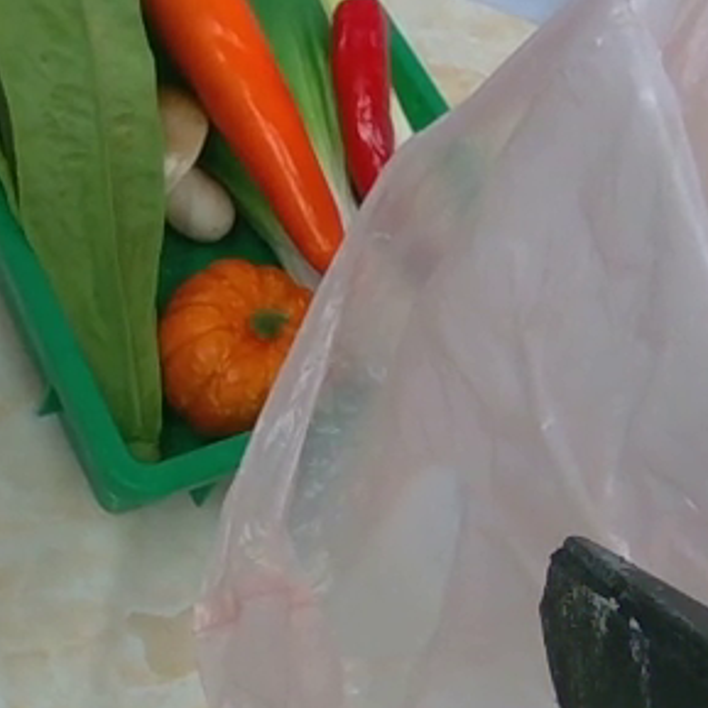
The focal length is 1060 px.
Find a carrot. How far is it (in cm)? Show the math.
Position in the image: (207, 28)
Edge pixels: (209, 115), (284, 80)
Size in pixels = √((284 - 209)² + (115 - 80)²) = 83 px
Actual size ≈ 3.5 cm
Depth = focal length · actual size / size in pixels = 1060 · 3.5 / 83 = 44.7 cm
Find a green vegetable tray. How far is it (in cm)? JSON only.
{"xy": [128, 481], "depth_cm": 38.1}
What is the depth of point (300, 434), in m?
0.29
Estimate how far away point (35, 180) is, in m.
0.40
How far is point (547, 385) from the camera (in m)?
0.22
